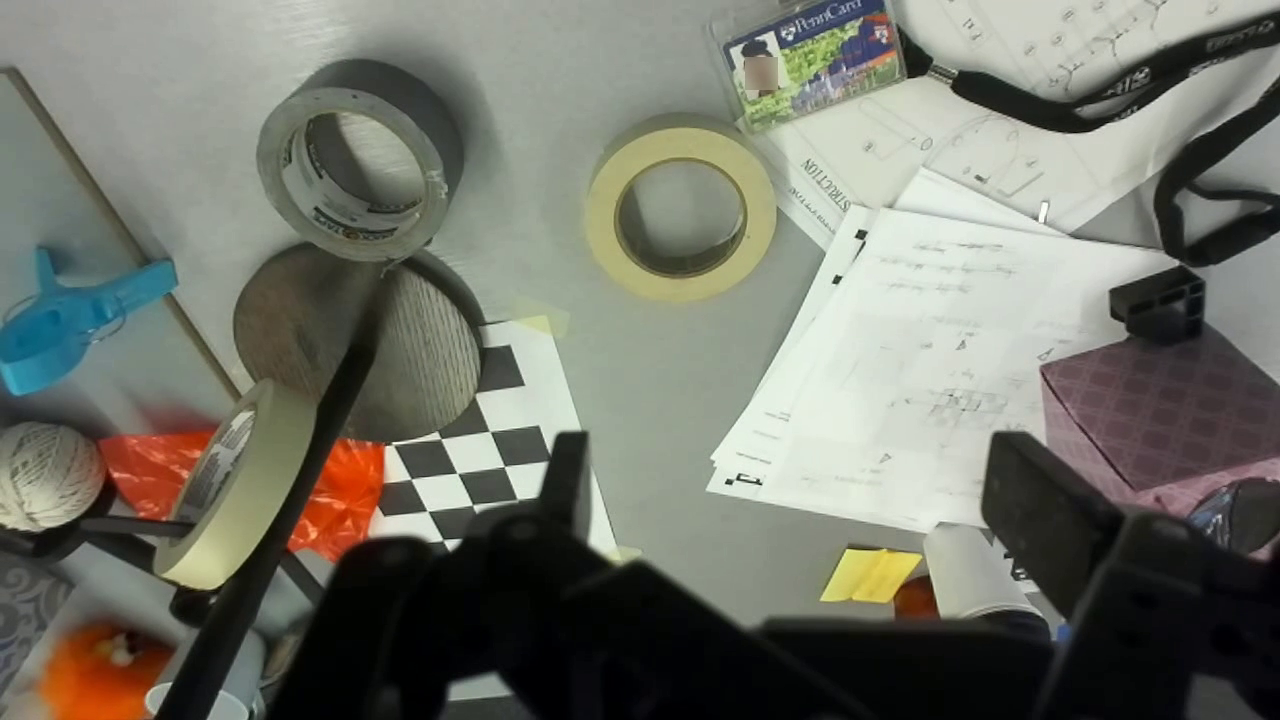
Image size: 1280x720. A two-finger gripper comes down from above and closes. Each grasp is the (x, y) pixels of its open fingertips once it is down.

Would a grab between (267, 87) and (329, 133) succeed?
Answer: Yes

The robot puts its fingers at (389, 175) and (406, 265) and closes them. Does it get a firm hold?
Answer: No

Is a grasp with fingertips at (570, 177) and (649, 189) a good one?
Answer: Yes

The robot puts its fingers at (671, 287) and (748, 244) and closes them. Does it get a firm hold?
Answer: No

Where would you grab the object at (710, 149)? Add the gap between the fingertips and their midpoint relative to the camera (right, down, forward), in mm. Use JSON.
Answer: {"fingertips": [[571, 222], [638, 214]], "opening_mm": 43, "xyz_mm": [-24, -92, 470]}

